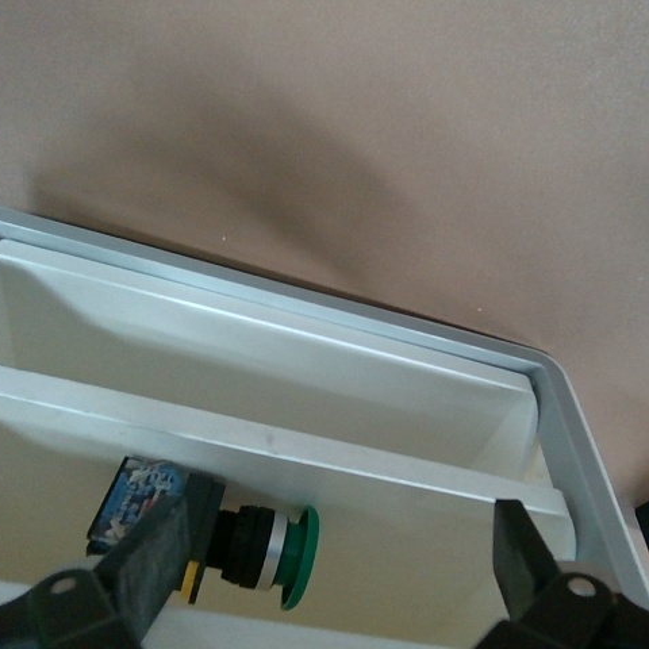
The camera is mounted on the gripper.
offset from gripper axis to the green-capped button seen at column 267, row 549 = 3cm to the left, then 2cm down
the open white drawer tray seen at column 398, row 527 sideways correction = 2cm to the right
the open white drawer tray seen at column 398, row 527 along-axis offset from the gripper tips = 5cm
